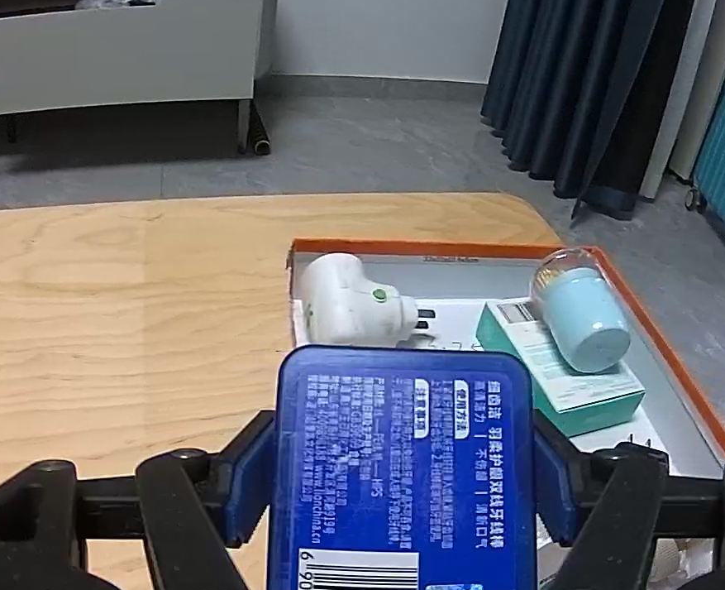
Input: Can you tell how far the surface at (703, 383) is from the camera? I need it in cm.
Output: Roughly 98.1 cm.
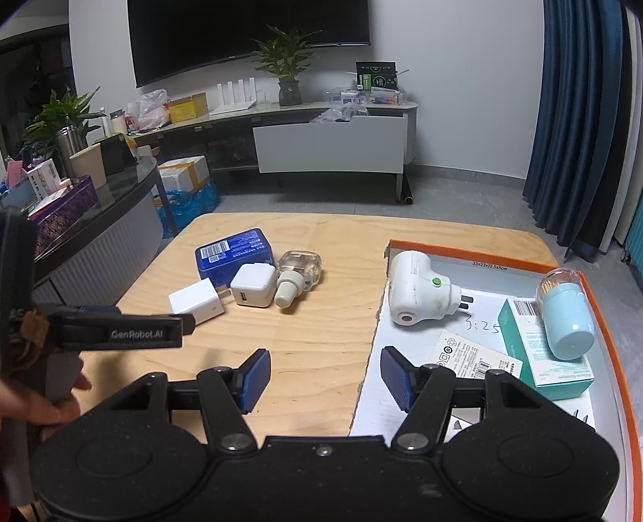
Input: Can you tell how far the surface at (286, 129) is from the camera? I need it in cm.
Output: Roughly 111.4 cm.
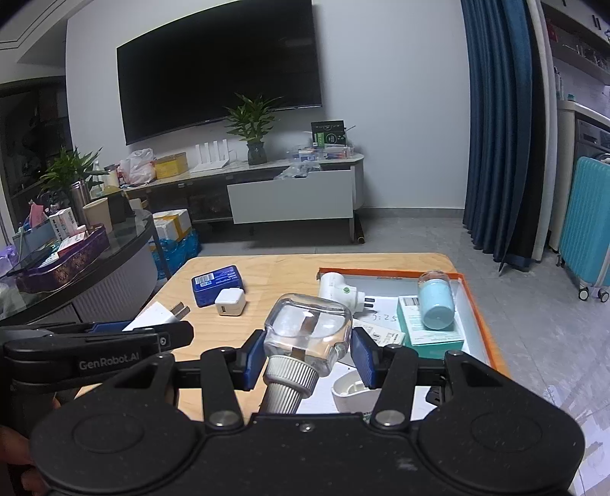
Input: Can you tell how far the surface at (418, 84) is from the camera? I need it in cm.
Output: Roughly 132.4 cm.
